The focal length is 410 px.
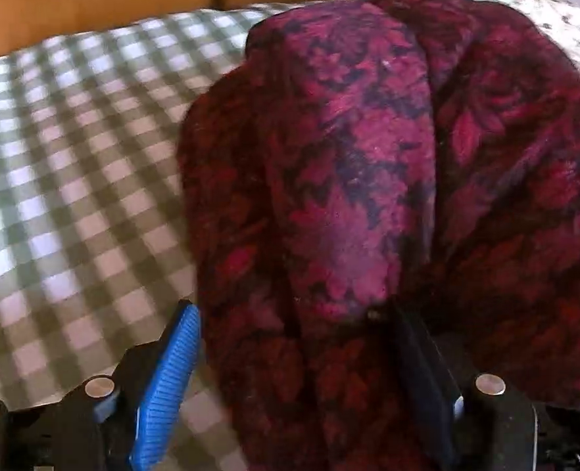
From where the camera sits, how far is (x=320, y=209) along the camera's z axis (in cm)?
11.1

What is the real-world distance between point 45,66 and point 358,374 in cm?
31.8

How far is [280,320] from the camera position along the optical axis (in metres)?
0.12

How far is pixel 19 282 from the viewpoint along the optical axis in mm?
165

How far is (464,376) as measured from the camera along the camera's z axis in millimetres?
79

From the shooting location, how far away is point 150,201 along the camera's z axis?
0.21m

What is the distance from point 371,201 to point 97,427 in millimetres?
89

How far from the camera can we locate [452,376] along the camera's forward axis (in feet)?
0.26

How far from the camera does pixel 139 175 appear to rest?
215 millimetres

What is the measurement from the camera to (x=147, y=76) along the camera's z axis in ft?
0.88

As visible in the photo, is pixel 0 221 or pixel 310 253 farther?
pixel 0 221

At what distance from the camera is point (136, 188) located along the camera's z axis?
0.687 feet

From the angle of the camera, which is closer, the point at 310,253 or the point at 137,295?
the point at 310,253

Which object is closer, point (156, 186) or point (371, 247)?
point (371, 247)

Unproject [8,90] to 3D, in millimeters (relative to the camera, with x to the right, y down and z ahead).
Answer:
(-219, -108, 243)

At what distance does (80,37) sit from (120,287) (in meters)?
0.25

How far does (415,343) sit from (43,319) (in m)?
0.16

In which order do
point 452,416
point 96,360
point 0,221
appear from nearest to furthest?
point 452,416 < point 96,360 < point 0,221

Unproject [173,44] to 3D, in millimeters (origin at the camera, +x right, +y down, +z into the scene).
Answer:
(-95, -153, 292)

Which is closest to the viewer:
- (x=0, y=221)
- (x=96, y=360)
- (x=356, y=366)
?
(x=356, y=366)

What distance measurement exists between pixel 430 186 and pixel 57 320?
0.16m

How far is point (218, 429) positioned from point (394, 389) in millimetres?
83

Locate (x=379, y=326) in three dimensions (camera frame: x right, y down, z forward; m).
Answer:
(0.025, 0.026, 0.110)
